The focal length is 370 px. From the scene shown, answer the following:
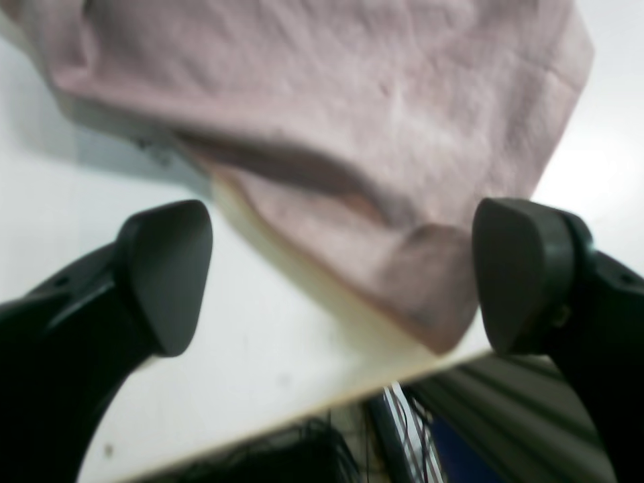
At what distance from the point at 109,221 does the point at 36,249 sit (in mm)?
24

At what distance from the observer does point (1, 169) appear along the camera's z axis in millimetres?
125

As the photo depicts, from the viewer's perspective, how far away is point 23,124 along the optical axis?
127 mm

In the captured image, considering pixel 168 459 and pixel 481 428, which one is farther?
pixel 481 428

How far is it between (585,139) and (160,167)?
16.1 cm

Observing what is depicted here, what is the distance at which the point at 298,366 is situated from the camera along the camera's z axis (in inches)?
4.59

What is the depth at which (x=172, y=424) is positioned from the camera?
0.373 feet

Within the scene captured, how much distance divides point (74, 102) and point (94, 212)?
0.038 m

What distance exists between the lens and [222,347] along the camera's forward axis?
0.385 feet

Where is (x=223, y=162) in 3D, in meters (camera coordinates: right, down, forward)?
(-0.032, -0.026, 0.122)

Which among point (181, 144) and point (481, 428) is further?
point (481, 428)

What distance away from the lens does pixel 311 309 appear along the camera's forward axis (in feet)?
0.392

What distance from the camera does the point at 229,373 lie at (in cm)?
11.6

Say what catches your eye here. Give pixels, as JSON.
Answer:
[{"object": "T-shirt", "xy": [345, 113]}]

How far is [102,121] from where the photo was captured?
127 mm

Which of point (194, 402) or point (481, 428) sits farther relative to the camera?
point (481, 428)

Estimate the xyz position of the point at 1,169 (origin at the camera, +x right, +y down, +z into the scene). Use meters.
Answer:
(-0.103, -0.023, 0.125)

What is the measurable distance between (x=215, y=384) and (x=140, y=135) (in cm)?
8.5
